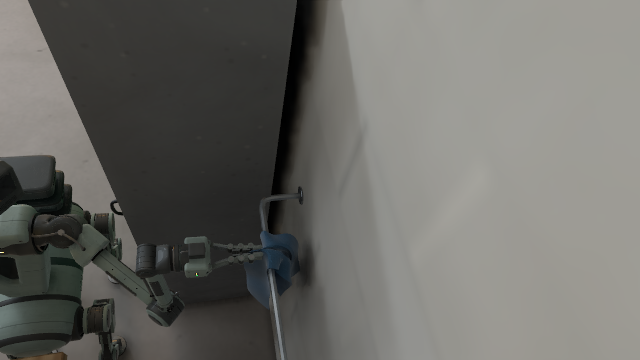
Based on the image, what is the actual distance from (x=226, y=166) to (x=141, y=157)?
222 mm

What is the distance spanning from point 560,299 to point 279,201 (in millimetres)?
1314

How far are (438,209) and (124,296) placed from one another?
2038mm

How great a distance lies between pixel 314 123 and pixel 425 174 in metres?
0.517

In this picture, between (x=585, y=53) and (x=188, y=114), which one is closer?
(x=585, y=53)

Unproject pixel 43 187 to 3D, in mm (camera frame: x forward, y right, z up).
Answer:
(1391, -876, -24)

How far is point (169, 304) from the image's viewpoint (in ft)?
3.892

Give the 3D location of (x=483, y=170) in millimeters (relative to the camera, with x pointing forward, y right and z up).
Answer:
(384, 143, 8)

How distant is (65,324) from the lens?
57.95 inches

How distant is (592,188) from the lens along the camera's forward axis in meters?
0.275

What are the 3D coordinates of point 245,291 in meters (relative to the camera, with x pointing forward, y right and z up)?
(2.155, -0.366, -0.547)

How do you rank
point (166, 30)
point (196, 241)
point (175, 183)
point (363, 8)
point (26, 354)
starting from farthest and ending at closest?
point (26, 354), point (175, 183), point (196, 241), point (166, 30), point (363, 8)

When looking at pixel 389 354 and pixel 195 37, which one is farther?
pixel 195 37

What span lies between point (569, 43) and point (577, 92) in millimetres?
33

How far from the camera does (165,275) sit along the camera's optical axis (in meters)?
1.795

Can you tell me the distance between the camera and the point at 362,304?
2.441 ft

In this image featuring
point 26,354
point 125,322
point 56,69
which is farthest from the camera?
point 56,69

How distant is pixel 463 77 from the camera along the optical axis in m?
0.403

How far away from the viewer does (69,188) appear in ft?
5.240

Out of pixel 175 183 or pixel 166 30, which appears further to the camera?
pixel 175 183

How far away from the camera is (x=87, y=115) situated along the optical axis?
3.154ft

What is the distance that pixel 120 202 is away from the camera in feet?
4.188

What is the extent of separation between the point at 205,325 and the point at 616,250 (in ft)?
6.852
